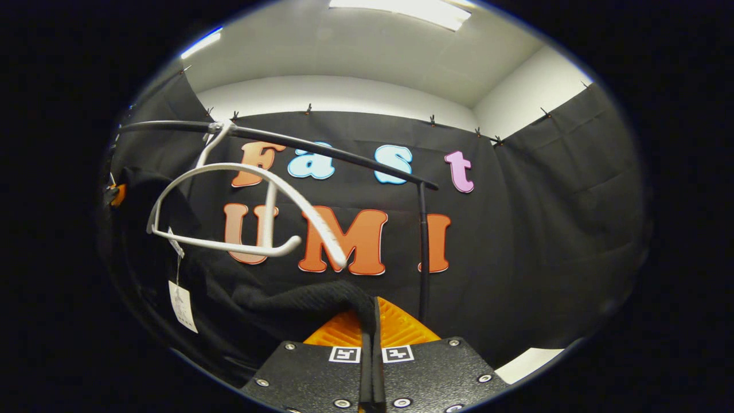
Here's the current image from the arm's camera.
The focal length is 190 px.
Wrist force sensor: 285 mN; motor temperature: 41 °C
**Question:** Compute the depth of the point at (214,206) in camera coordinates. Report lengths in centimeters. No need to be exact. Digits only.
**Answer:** 72

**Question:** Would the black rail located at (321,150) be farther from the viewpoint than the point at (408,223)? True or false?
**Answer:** False

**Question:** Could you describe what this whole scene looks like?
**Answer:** A wide, round fisheye view shows a space enclosed by black curtains, with colourful letters reading "Fast UMI" on the back one. A dark rail and a white hanger are in front of the letters, and a gripper with orange fingers and black-and-white markers is at the bottom. Dark fabric with a white paper tag hangs to the left.

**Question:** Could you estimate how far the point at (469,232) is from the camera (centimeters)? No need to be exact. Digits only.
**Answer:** 79

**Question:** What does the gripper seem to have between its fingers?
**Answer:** Black fabric

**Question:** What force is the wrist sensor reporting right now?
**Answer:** The wrist sensor is reporting a force of 285 mN.

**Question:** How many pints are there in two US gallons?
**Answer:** 16 pints

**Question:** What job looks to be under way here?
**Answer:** Handling a dark garment near a hanger and rail

